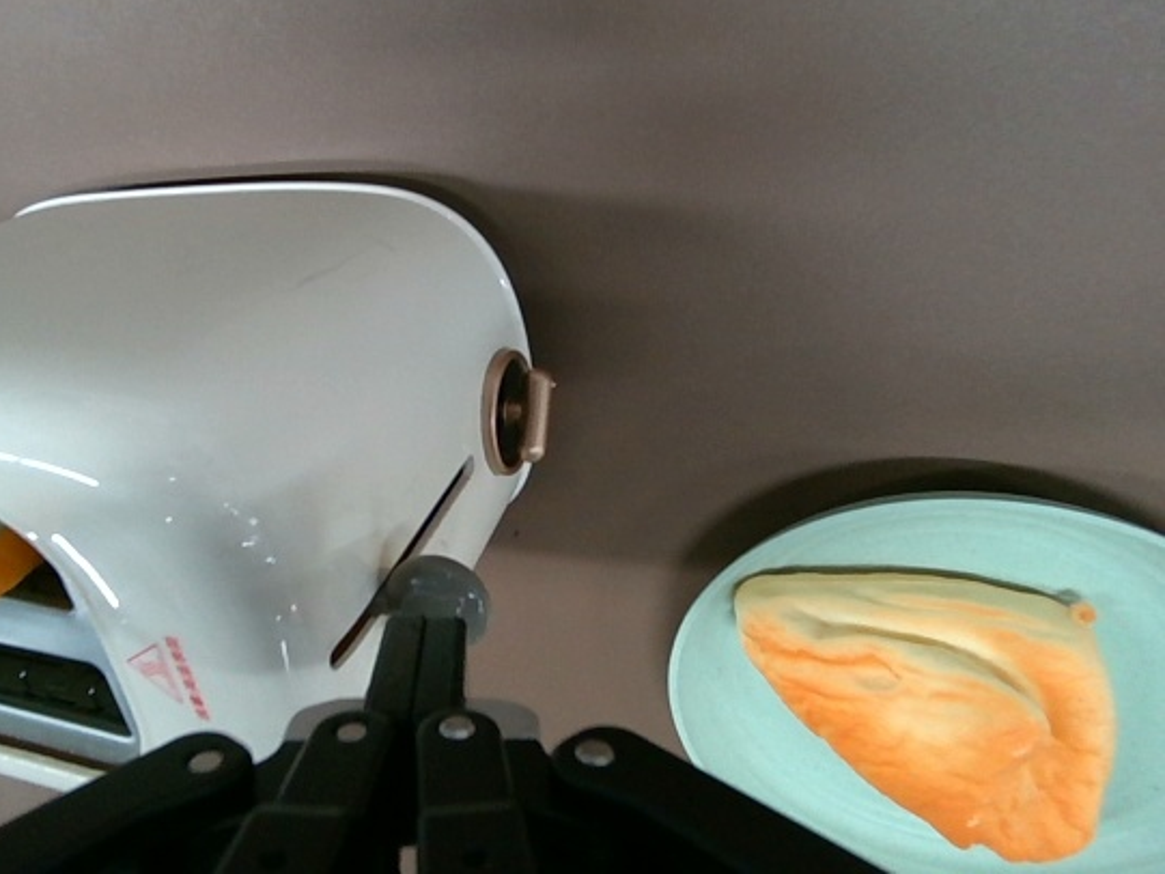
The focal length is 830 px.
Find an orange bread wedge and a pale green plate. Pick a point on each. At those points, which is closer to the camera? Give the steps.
Orange bread wedge: at (961, 692), depth ≈ 25.3 cm
Pale green plate: at (741, 735), depth ≈ 33.0 cm
Compare the depths: 25.3 < 33.0
Answer: orange bread wedge
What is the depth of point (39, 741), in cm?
22.1
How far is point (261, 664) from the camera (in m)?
0.17
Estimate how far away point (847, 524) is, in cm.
26.9
